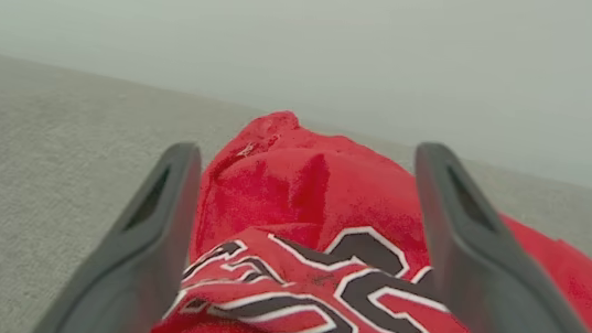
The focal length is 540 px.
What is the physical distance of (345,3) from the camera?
589 millimetres

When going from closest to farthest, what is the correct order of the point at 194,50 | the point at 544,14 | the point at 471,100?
the point at 544,14, the point at 471,100, the point at 194,50

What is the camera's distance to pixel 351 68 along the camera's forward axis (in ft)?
2.042

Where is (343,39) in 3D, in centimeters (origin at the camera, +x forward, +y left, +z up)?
(60.9, -5.4, 14.7)

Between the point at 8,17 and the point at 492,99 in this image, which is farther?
the point at 8,17

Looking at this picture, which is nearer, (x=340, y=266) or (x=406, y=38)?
(x=340, y=266)

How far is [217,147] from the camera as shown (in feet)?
1.336

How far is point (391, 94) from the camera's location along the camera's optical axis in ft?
2.042

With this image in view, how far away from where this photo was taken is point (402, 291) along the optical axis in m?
0.237

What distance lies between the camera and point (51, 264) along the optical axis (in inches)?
11.25

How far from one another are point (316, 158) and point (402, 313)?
0.109 m

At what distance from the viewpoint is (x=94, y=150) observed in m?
0.385

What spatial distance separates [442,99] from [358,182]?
352mm

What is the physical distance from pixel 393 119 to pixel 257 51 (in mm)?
183

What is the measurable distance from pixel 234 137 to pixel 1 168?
155 mm

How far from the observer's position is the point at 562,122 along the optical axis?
1.912ft

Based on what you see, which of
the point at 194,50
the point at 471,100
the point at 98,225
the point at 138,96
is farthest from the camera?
the point at 194,50

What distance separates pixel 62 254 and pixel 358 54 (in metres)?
0.415

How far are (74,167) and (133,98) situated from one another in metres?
0.128

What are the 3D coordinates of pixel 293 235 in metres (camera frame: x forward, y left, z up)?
(0.295, 0.001, -0.037)

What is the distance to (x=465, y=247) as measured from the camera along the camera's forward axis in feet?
0.271

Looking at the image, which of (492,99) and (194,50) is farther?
(194,50)

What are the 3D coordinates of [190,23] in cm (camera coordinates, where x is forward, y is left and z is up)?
(65.6, 13.2, 17.8)
